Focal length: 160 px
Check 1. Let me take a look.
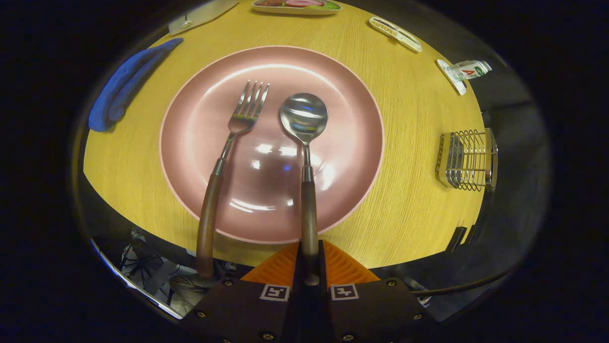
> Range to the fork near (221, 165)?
0.113 metres
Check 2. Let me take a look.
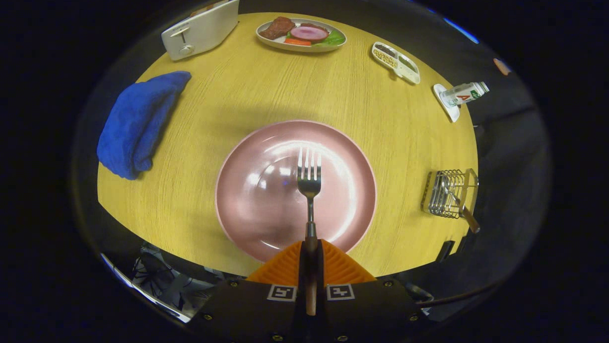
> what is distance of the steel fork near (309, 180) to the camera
0.152 metres
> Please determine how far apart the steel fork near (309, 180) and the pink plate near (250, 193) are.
0.085 metres
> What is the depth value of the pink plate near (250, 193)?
0.192 metres
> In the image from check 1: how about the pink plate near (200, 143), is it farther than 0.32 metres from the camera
no
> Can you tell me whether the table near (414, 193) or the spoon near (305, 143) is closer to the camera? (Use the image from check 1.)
the spoon
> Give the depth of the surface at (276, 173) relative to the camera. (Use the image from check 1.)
0.148 metres
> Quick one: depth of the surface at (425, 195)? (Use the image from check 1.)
0.200 metres
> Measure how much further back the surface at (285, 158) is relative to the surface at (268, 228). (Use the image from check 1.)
0.020 metres
